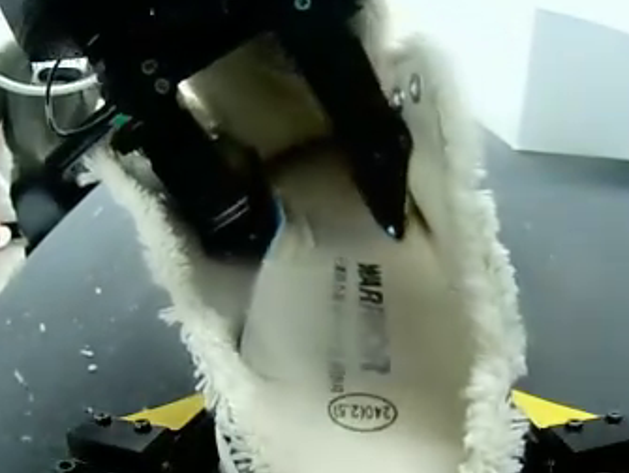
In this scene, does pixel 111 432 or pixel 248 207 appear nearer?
pixel 111 432

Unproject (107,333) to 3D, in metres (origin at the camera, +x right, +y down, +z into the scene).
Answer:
(-0.092, 0.040, 0.154)

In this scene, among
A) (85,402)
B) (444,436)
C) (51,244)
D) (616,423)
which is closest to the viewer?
(616,423)

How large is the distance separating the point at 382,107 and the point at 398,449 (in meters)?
0.10

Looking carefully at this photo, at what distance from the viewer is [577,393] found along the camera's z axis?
0.11m

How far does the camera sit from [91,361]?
0.14 metres

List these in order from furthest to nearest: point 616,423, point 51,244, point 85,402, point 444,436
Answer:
point 51,244 → point 85,402 → point 444,436 → point 616,423

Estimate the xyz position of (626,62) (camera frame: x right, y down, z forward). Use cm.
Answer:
(29.7, -17.9, 27.3)

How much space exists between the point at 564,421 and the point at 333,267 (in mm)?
88

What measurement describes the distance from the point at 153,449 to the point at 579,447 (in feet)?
0.28

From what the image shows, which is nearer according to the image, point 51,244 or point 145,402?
point 145,402

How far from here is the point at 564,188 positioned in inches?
10.32

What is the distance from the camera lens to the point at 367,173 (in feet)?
0.46

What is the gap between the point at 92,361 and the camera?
140 millimetres

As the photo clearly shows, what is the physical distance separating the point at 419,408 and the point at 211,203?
0.305ft

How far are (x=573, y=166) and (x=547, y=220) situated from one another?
0.14 meters

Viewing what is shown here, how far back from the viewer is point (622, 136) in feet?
1.03

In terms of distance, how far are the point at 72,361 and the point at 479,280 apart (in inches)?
6.20

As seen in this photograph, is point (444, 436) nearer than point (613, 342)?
Yes

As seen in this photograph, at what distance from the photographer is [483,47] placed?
15.27 inches

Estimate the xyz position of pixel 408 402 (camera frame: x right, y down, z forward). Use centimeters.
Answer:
(2.3, 4.2, 9.2)

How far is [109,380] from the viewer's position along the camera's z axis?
0.432ft

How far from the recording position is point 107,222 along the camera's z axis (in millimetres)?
247
